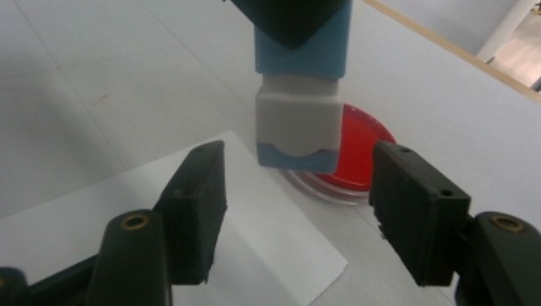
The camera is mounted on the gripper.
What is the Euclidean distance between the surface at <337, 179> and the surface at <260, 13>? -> 4.9 inches
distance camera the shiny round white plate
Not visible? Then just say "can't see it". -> can't see it
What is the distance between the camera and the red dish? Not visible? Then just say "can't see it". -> 7.6 inches
